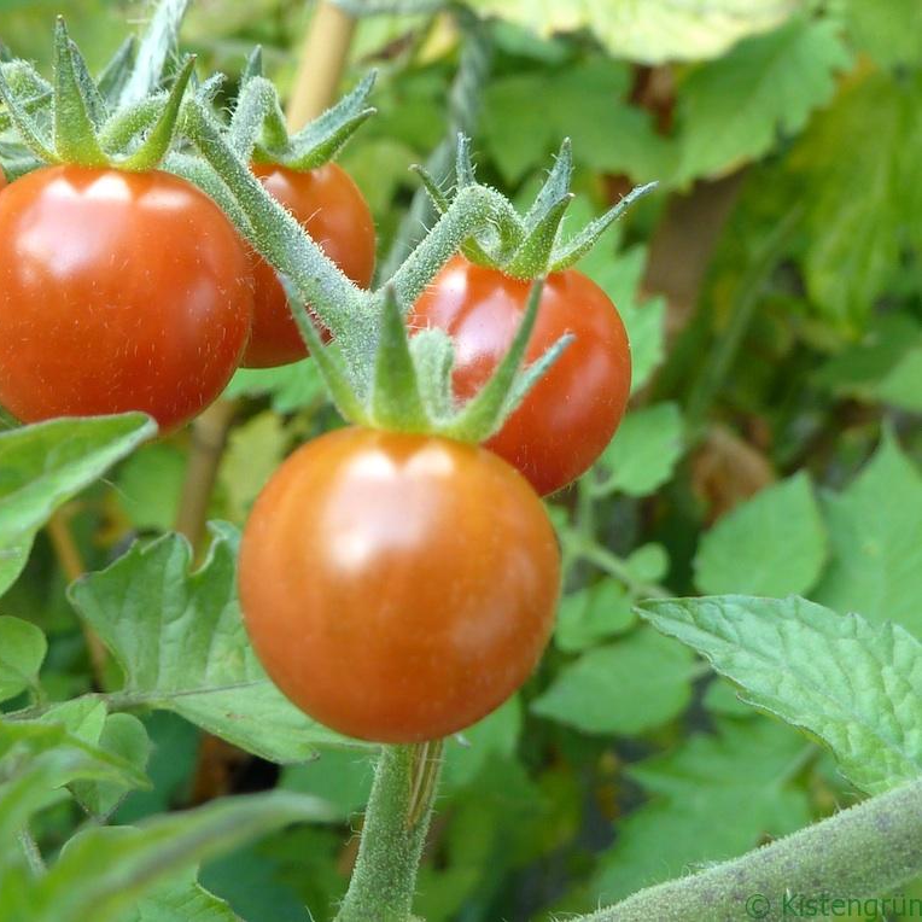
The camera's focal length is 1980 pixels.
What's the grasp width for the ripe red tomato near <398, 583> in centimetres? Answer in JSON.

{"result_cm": 3}

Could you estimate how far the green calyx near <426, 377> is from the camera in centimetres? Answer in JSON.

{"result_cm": 19}

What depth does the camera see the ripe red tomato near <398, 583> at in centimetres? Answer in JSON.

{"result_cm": 17}

